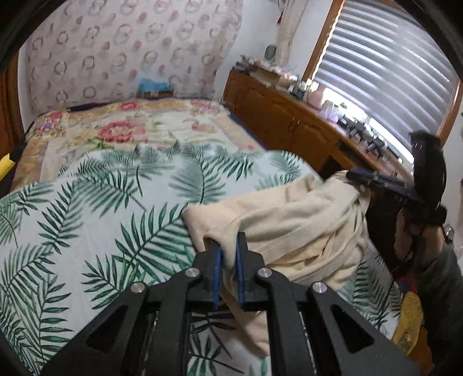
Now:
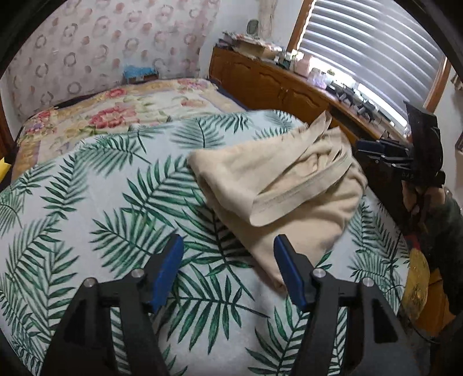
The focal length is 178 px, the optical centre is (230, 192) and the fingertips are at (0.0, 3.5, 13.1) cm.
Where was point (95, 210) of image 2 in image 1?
[88, 251]
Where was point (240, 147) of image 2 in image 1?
[240, 202]
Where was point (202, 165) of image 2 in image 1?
[196, 224]
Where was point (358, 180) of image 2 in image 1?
[360, 247]
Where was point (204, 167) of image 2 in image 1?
[197, 226]
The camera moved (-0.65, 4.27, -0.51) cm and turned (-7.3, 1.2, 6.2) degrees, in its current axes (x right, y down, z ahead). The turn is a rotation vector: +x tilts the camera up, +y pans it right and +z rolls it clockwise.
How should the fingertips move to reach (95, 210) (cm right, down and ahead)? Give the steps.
Match in image 1: (88, 251)
Lens distortion: too large to triangulate
Depth ≈ 14.5 cm
Right of the camera ≈ -13.9 cm
Down from the camera ≈ 1.9 cm
Offset = (right, down, depth) - fingertips = (-13.9, 1.9, 14.5) - (0.0, 3.5, 13.1) = (-13.9, -1.6, 1.4) cm
Would the fingertips close on that exact spot? no
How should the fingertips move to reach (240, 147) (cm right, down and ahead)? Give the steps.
Match in image 1: (240, 202)
Lens distortion: small
Corrected for the turn = (240, 202) rotated by (7.3, -1.2, -6.2) degrees = (236, 178)
Shift in y = 178 - 147 = 31 px
Pixels from centre = 178 - 192 = -14 px
Depth = (focal length × move down - pixels from centre × move ahead) / shift = (178 × 4.27 - (-14) × (-0.51)) / 31 = (760.06 - 7.14) / 31 = 752.92 / 31 = 24.3 cm
Right of the camera ≈ 1.5 cm
Down from the camera ≈ -6.3 cm
Offset = (right, down, depth) - fingertips = (1.5, -6.3, 24.3) - (0.0, 3.5, 13.1) = (1.5, -9.8, 11.2) cm
Would the fingertips close on that exact spot? no
